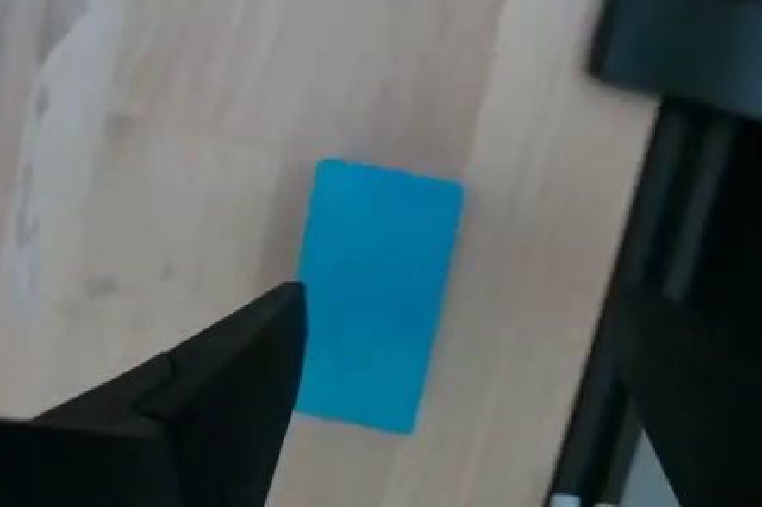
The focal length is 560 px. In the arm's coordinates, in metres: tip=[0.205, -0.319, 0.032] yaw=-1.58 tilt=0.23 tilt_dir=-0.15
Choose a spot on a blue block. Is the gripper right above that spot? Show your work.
Blue block: at (381, 295)
Where the gripper would land: (446, 282)
Error right in the picture ~ -0.015 m
Error up in the picture ~ -0.003 m
Picture right, in the arm's axes = (cos(yaw), sin(yaw)) = (cos(-1.58), sin(-1.58)) = (-0.009, -1.000)
Picture up, in the arm's axes = (-sin(yaw), cos(yaw)) = (1.000, -0.009)
Move = error right * picture right + error up * picture up = -0.015 * (-0.009, -1.000) + (-0.003) * (1.000, -0.009) = (-0.003, 0.015) m
New position = tip + move = (0.205, -0.319) + (-0.003, 0.015) = (0.202, -0.304) m
Distance to move = sqrt((-0.003)**2 + 0.015**2) = 0.015 m
Lined up (within 0.02 m)? 0.015 < 0.02, so yes
